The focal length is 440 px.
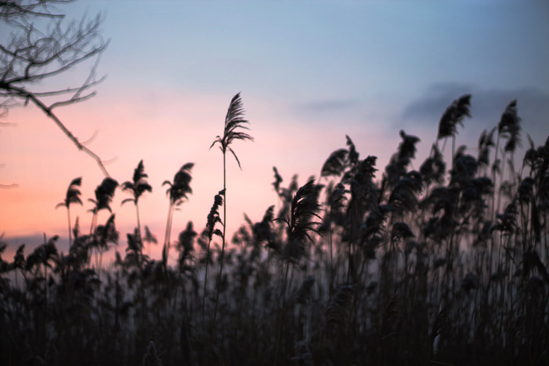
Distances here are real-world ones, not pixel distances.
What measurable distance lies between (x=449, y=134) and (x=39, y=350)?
7.32 m

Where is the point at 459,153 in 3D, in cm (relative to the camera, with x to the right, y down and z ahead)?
(461, -72, 1102)

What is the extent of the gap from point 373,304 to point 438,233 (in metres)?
1.67

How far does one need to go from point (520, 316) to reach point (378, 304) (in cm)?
176

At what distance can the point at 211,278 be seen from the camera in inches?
523

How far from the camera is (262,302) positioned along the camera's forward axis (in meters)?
9.75

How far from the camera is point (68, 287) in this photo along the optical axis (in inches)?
275

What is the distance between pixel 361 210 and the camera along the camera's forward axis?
865cm

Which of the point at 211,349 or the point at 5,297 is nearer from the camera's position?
the point at 211,349

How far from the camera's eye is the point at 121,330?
784 cm

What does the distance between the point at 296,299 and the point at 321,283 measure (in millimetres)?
3174

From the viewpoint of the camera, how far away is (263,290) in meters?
9.84

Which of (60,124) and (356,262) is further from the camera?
(60,124)

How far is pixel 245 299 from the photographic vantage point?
9.87 metres

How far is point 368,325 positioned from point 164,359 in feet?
11.0

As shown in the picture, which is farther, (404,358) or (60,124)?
(60,124)

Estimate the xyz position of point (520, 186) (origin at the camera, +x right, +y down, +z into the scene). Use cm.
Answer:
(331, 5, 598)

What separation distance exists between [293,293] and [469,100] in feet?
15.2

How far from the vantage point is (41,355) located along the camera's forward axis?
20.2ft

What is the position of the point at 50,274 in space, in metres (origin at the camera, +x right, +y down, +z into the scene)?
(-3.69, 1.50, 7.30)

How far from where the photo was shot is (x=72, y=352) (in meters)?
6.48

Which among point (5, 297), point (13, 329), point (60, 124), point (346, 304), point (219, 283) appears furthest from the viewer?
point (60, 124)

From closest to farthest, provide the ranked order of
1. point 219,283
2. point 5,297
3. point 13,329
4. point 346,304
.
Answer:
point 219,283, point 346,304, point 13,329, point 5,297
